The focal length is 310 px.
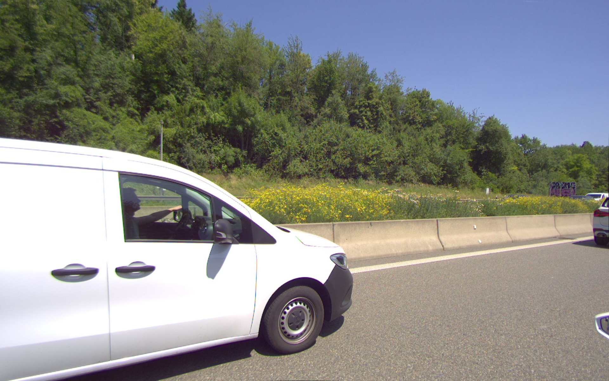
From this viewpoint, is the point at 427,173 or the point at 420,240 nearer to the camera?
the point at 420,240

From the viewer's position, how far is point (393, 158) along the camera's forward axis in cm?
4704

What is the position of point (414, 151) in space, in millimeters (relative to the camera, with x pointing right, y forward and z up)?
(17564, 50826, 6385)

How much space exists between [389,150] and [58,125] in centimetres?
3756

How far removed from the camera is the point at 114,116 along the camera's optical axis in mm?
32036

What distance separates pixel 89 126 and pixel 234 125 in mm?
13399

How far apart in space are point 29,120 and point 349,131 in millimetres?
33637

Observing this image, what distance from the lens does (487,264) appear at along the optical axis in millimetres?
6768

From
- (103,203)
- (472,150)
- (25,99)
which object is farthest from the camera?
(472,150)

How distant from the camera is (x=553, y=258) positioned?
7461 millimetres

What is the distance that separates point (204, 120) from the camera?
32616mm

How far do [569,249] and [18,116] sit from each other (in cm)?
3624

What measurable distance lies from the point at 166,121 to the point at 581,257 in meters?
31.9

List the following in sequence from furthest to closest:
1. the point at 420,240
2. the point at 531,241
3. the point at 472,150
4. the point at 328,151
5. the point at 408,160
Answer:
the point at 472,150 > the point at 408,160 > the point at 328,151 > the point at 531,241 > the point at 420,240

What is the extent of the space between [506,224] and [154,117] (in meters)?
29.7

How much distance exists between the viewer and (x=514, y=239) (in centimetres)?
1034

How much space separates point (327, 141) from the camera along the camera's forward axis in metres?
40.7

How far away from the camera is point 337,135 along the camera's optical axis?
4000cm

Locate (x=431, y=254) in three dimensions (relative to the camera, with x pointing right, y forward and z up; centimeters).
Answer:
(302, 754, -142)

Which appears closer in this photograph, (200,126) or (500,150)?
(200,126)

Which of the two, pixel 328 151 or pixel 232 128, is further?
pixel 328 151

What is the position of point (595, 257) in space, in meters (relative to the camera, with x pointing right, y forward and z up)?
(6.96, 7.53, -1.50)

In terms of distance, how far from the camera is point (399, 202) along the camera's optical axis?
28.4ft
